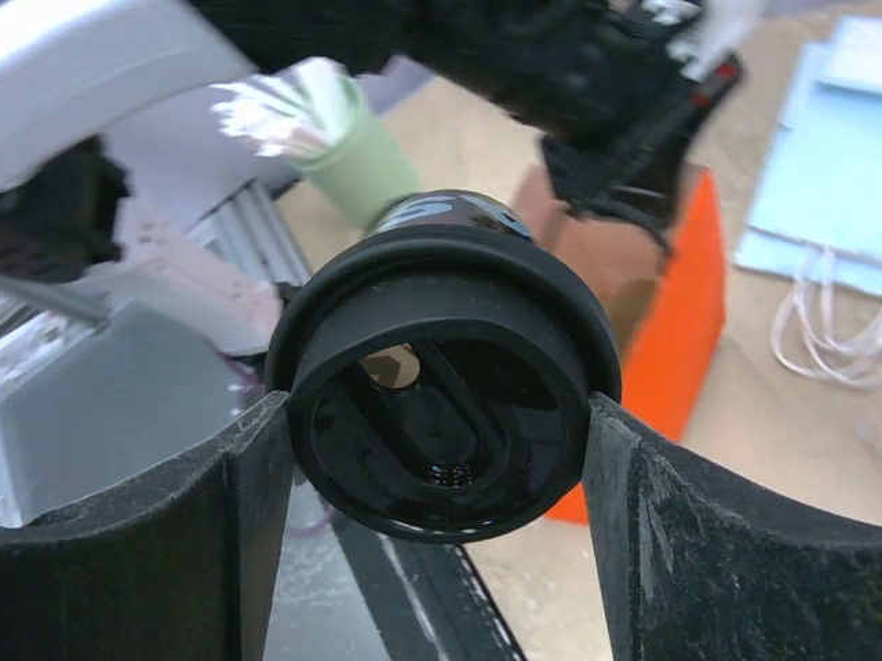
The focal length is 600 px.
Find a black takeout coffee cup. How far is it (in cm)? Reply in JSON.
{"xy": [444, 400], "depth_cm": 14.4}
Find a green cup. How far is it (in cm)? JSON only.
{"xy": [354, 152], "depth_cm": 61.8}
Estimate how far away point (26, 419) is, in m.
0.85
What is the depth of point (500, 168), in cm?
70.7
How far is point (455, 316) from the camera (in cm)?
12.3
